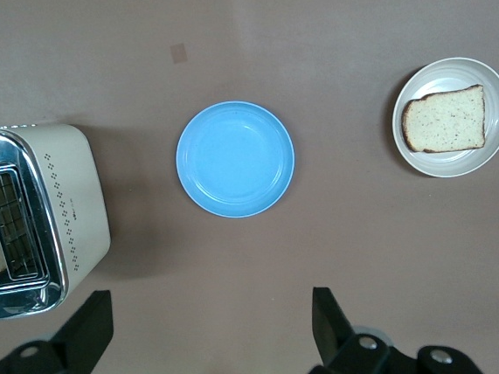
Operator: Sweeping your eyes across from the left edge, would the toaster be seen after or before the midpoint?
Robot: before
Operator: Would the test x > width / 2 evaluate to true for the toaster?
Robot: no
